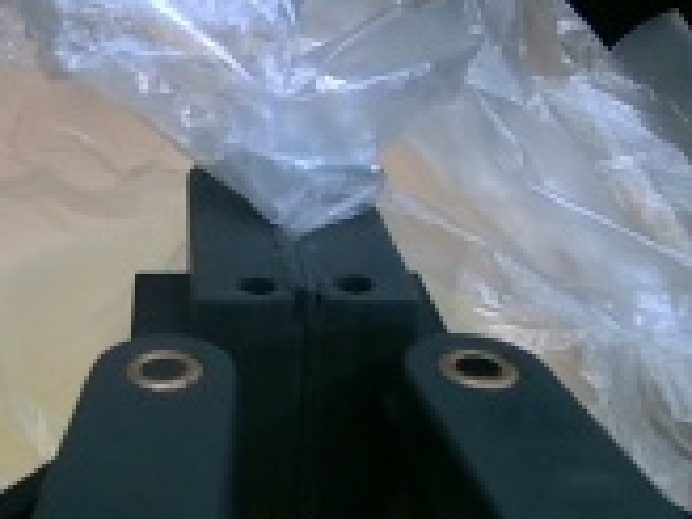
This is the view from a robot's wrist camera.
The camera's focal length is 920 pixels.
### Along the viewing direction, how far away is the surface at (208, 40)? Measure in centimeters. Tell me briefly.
The z-distance from the camera to the surface at (208, 40) is 11.4 cm.

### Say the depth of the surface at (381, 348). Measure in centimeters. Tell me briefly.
The camera sees the surface at (381, 348) at a depth of 8.5 cm.

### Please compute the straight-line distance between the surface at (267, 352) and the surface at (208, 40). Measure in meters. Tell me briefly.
The surface at (267, 352) and the surface at (208, 40) are 0.048 m apart.

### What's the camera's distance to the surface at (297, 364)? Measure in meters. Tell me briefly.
In camera coordinates, the surface at (297, 364) has a depth of 0.085 m.

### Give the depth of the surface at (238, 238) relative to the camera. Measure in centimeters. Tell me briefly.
Seen from the camera, the surface at (238, 238) lies at a depth of 9.3 cm.

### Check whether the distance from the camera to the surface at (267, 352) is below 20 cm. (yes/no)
Yes

